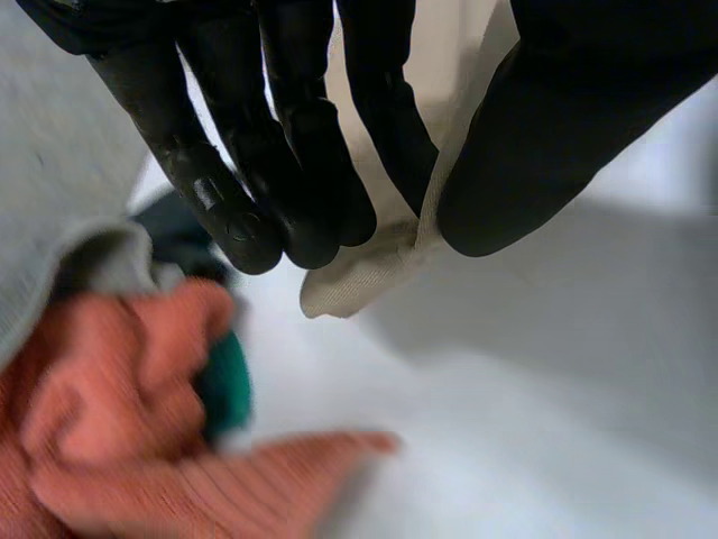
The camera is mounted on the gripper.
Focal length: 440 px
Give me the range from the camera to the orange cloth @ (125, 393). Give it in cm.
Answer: 21.5 centimeters
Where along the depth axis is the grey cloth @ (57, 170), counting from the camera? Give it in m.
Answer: 0.497 meters
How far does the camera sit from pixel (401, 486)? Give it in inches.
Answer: 7.7 inches
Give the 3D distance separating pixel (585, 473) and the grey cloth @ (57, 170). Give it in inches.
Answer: 22.7 inches
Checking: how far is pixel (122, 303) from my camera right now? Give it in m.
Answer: 0.243 meters
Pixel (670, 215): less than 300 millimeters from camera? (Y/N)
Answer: Y
